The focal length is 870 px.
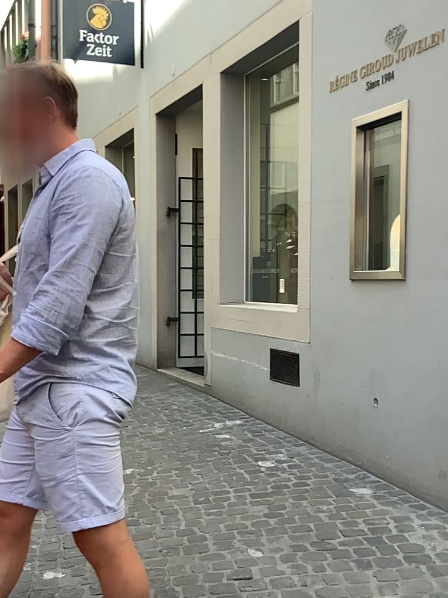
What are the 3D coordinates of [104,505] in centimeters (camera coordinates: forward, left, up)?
(215, 30, -51)

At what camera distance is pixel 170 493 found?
4244mm

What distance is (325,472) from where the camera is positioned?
447 cm

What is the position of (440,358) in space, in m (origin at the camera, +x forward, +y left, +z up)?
(3.86, -0.96, -0.26)

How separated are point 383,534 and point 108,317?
6.19 ft

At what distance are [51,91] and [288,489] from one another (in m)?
2.61

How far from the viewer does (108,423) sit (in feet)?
7.04

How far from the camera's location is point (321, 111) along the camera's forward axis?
16.1 ft

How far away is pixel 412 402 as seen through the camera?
4.09 metres

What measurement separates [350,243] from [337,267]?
0.15 m

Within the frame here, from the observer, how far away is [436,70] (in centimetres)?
387

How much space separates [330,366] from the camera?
191 inches

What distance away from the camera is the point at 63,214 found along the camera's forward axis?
2.06m

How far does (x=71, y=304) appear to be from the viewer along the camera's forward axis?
2046 mm

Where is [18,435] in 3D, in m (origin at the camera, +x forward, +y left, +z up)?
(2.33, 0.55, -0.37)

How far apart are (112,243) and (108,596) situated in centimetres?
89
